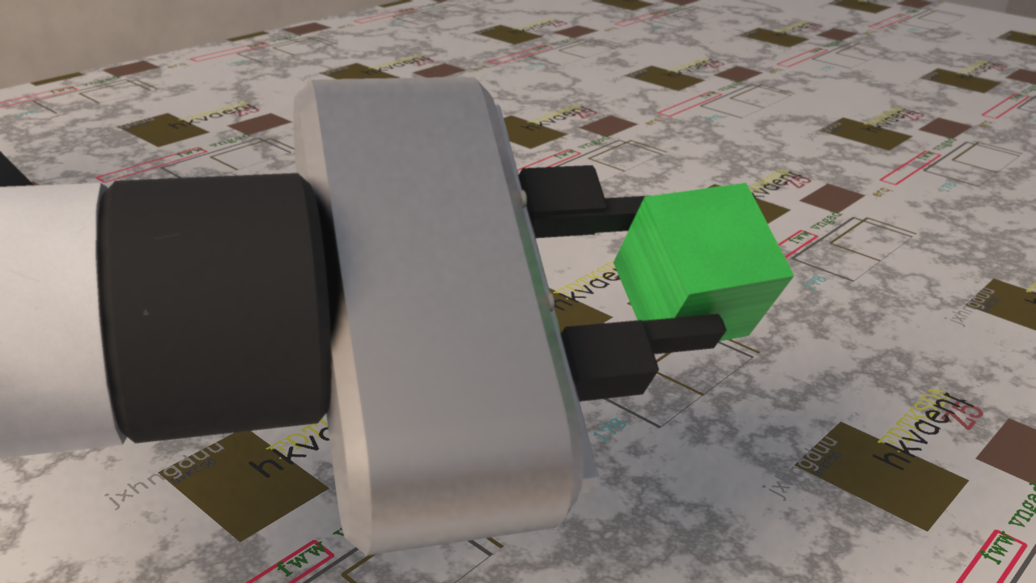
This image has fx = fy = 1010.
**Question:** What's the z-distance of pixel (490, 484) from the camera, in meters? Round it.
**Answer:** 0.24

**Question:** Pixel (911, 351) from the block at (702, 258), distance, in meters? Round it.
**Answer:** 0.30

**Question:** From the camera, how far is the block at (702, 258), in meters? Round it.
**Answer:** 0.28

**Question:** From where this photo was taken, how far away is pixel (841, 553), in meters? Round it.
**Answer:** 0.40

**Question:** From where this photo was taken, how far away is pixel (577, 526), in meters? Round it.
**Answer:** 0.41

